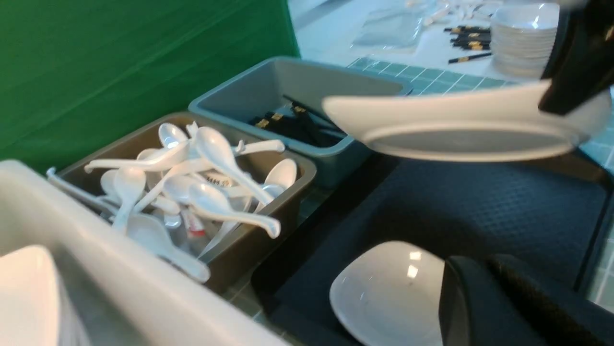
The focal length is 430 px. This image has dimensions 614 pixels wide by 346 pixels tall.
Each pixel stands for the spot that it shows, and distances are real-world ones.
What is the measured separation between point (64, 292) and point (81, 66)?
311 millimetres

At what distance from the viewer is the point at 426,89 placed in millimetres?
844

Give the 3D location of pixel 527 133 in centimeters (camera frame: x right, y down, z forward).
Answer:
(16.7, -3.4, 33.1)

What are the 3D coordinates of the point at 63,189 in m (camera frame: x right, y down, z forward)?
(-0.320, 0.014, 0.568)

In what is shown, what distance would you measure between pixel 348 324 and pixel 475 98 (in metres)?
0.25

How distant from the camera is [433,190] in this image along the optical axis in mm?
604

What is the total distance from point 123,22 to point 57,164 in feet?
0.72

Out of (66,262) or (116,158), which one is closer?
(66,262)

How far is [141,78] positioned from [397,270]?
0.47 m

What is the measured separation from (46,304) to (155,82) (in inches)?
15.07

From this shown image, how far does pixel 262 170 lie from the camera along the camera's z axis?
0.60 meters

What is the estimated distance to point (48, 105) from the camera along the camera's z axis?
1.891 ft

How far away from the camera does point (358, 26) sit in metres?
1.18

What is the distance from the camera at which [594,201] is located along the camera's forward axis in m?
0.54

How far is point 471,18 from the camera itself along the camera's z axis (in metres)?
1.09

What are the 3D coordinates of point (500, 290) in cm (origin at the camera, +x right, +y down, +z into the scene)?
(4.3, 2.5, 9.7)

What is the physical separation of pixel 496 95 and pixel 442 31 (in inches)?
32.56

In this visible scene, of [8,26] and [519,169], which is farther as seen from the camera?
[519,169]

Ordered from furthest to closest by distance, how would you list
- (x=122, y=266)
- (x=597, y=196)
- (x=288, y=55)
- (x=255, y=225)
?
1. (x=288, y=55)
2. (x=597, y=196)
3. (x=255, y=225)
4. (x=122, y=266)

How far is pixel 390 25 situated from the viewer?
3.744 ft

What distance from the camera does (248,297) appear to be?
19.85 inches

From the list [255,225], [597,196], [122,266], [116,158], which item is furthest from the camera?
[116,158]
